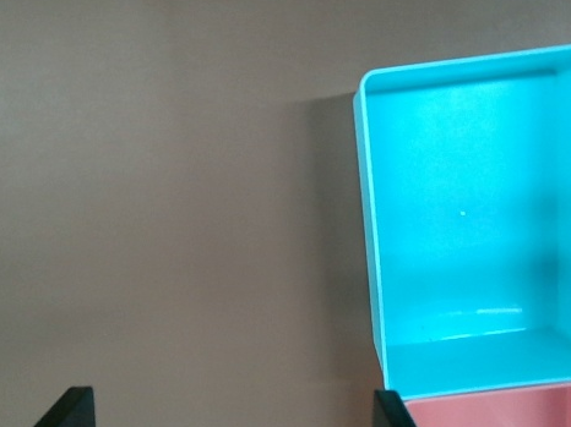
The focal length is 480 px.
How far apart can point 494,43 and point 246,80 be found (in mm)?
267

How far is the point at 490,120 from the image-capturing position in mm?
528

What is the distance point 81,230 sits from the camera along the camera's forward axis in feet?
1.75

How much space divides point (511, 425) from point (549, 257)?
0.704 feet

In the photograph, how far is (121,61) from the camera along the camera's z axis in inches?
20.01

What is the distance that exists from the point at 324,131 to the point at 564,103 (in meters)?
0.26

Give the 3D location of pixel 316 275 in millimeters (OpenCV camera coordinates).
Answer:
(36, 73, 551)

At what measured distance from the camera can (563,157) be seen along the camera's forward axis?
0.53 meters

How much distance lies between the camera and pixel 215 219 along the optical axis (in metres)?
0.54

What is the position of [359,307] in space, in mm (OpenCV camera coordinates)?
(87, 111, 558)

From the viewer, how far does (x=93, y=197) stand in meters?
0.53

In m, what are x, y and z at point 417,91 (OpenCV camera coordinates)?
(0.142, -0.133, 0.522)

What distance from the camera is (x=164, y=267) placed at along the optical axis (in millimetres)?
544

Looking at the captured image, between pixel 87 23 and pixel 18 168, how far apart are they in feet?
0.58

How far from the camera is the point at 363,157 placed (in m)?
0.47

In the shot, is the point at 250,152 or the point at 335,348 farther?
the point at 335,348

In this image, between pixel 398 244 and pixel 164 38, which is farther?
pixel 398 244

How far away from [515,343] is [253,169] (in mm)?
357

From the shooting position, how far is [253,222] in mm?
539

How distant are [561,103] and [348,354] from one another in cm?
36.6
